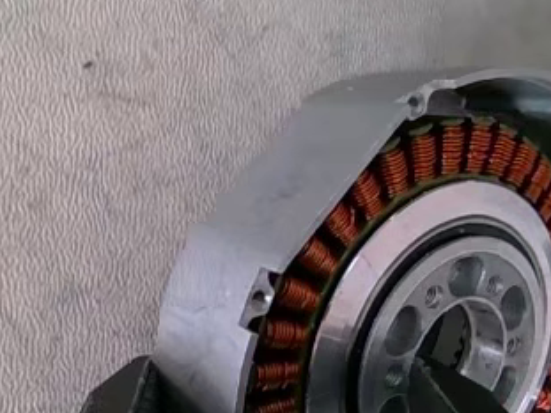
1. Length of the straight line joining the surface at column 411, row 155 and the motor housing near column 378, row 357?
2.9 cm
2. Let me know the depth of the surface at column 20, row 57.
11.0 cm
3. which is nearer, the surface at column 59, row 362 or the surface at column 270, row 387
the surface at column 270, row 387
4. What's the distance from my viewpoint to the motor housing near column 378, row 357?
9.7 cm
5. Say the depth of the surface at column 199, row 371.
8.6 cm
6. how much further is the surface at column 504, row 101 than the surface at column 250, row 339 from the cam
3.1 cm
